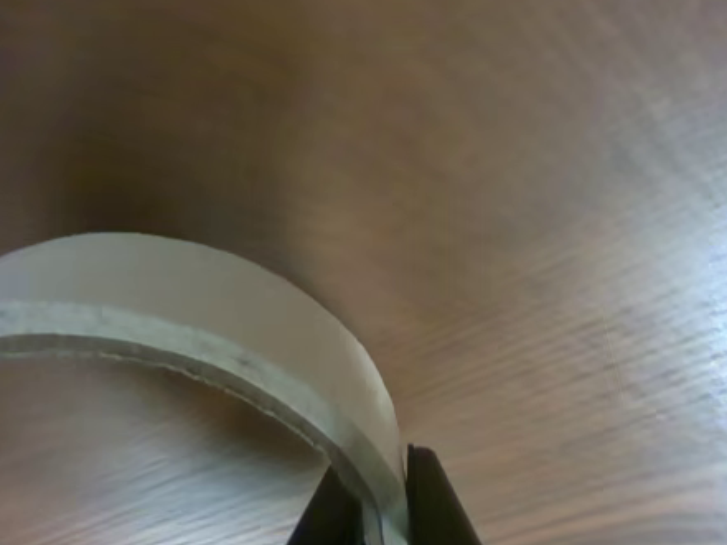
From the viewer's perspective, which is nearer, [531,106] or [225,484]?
[531,106]

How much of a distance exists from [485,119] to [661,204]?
0.113 ft

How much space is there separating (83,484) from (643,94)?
15.1cm

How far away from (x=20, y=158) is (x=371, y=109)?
0.068 metres

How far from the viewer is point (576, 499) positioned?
0.117 meters

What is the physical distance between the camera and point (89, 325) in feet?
0.216

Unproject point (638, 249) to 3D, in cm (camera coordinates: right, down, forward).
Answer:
(5.0, -0.4, 9.4)

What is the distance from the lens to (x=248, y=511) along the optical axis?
0.132 m

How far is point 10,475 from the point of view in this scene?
138mm

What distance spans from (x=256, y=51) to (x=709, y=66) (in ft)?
0.242

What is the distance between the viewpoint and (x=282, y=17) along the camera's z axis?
8.9 centimetres

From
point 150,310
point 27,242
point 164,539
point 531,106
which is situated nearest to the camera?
point 150,310

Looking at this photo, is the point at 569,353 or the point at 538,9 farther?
the point at 569,353

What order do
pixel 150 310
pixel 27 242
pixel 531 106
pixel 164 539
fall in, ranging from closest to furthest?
pixel 150 310 → pixel 531 106 → pixel 27 242 → pixel 164 539

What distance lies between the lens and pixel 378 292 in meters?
0.105

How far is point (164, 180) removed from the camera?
0.102 metres

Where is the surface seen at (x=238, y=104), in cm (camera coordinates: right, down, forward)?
(-2.2, -2.9, 9.5)

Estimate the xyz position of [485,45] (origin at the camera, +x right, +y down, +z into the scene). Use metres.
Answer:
(0.020, -0.037, 0.086)

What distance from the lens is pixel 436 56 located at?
0.088 metres

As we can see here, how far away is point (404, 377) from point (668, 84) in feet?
0.236

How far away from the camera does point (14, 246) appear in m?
0.112

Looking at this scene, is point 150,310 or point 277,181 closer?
point 150,310
